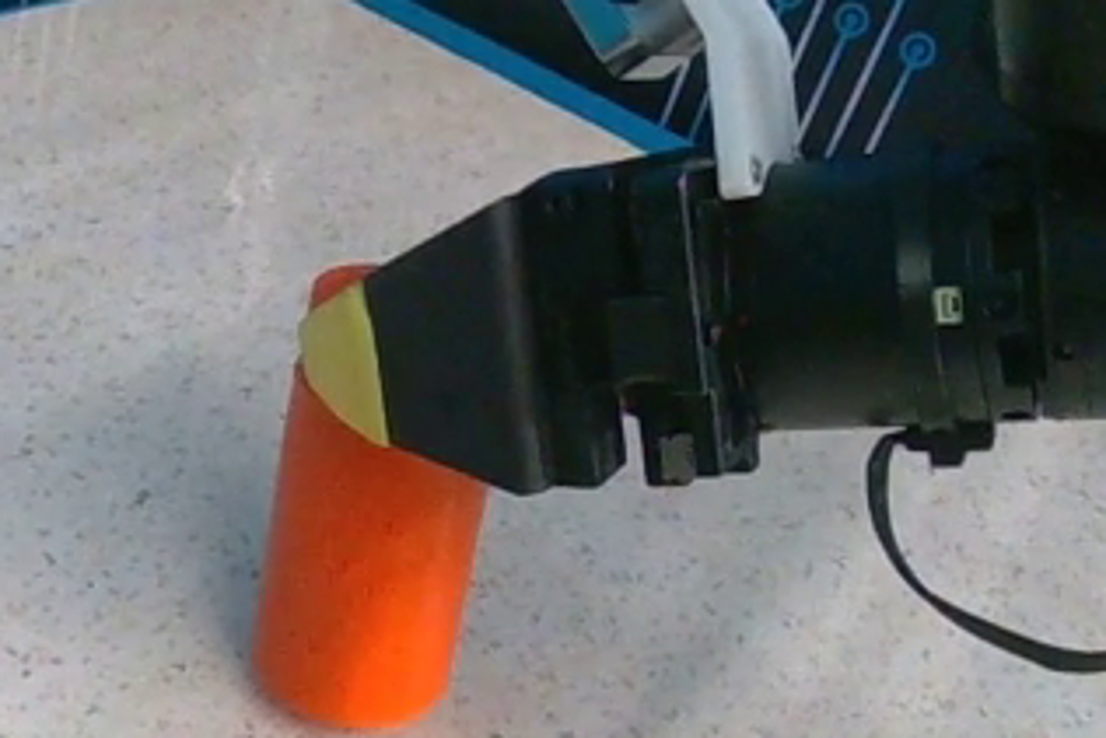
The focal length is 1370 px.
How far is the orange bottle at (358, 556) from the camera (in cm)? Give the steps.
Actual size ≈ 5.0 cm
Edges: (268, 541), (471, 576)
Size in the image = √((471 - 268)² + (576 - 541)²) = 206 px
Distance from the camera = focal length × actual size / size in the image = 1370 × 5.0 / 206 = 33.3 cm
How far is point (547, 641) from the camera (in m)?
0.405
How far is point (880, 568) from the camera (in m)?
0.474
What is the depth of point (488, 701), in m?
0.381
